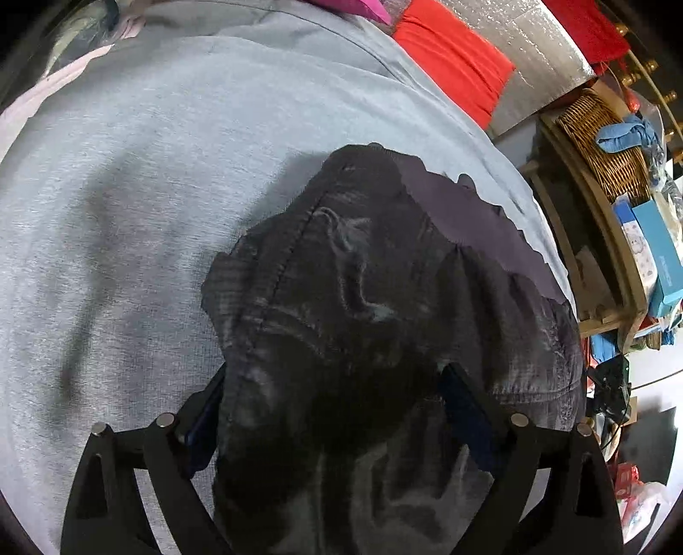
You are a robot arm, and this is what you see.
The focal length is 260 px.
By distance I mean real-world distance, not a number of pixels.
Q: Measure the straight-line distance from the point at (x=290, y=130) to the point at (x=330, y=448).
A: Roughly 21.3cm.
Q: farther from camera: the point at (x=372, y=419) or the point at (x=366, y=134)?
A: The point at (x=366, y=134).
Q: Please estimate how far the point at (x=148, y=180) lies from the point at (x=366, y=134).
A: Roughly 20.6cm.
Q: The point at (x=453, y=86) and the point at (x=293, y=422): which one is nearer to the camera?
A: The point at (x=293, y=422).
